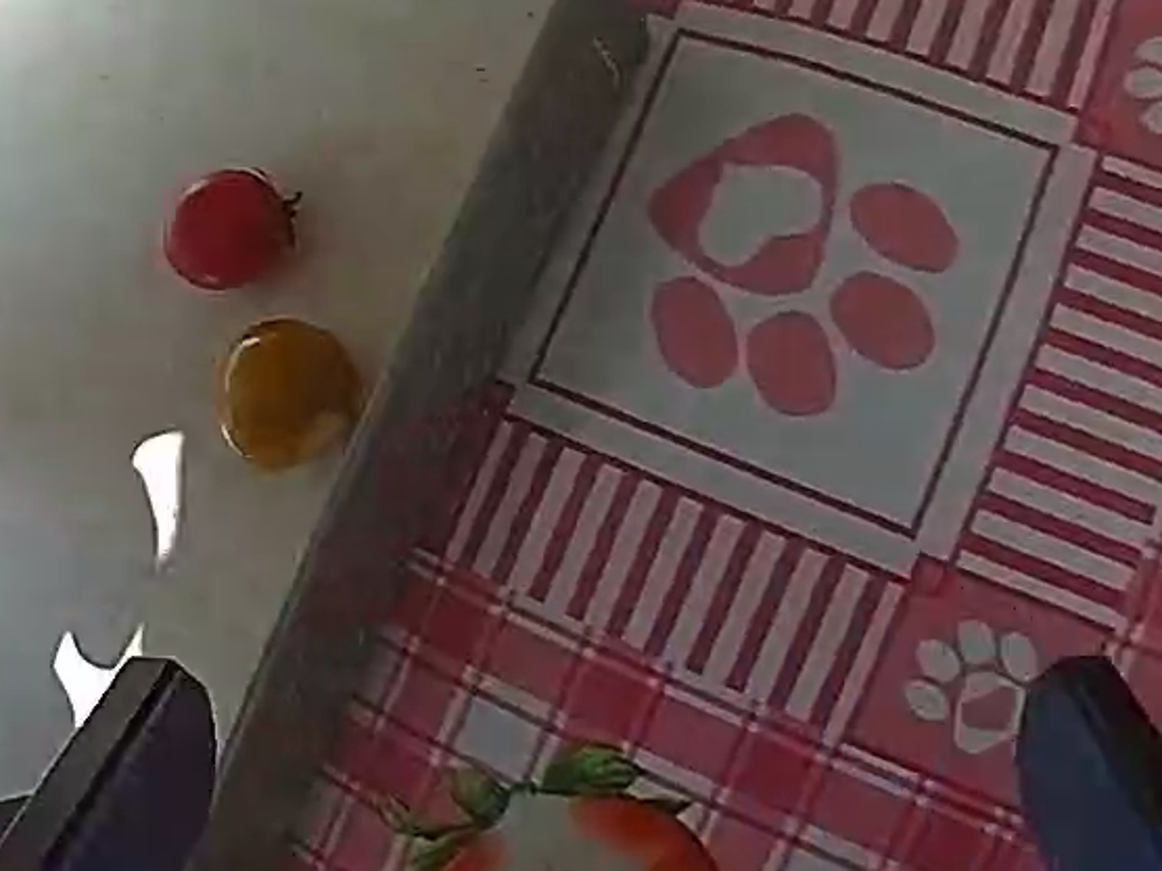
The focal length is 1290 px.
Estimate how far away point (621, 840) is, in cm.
17.9
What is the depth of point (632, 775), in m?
0.181
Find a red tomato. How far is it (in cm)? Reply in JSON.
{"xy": [230, 224], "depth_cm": 19.9}
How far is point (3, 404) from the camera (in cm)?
22.2
